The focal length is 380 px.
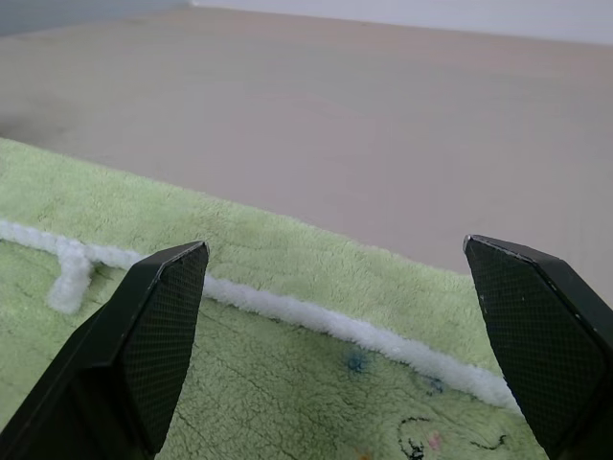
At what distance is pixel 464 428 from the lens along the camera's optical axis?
114mm

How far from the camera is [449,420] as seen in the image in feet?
0.381

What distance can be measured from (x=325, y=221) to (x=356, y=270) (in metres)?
0.045

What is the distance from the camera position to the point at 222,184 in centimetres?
23.3

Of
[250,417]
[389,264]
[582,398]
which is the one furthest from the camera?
[389,264]

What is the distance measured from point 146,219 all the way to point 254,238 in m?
0.059

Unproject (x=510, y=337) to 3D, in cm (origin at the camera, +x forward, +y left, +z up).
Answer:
(8.2, -4.6, -2.4)

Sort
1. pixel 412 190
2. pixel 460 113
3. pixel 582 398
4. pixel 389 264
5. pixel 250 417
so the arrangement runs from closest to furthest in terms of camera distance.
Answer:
pixel 582 398
pixel 250 417
pixel 389 264
pixel 412 190
pixel 460 113

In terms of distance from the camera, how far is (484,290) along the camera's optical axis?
3.71 inches

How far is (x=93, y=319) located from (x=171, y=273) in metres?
0.018

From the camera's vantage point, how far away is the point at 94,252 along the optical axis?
0.172m

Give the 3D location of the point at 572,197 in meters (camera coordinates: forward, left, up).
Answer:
(0.210, -0.152, 0.018)

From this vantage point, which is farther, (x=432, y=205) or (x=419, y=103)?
(x=419, y=103)

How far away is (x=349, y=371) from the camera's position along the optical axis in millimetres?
131

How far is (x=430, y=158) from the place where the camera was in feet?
0.823

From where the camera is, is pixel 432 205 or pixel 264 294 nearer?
pixel 264 294

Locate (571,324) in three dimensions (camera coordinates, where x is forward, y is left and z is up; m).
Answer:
(0.064, -0.046, -0.016)

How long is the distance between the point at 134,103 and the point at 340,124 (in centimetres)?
19.6

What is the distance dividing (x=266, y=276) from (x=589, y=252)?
5.94 inches

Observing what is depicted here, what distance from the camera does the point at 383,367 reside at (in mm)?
131

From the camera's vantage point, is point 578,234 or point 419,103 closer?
point 578,234

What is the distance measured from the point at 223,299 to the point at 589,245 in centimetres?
17.3

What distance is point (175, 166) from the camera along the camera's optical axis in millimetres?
254
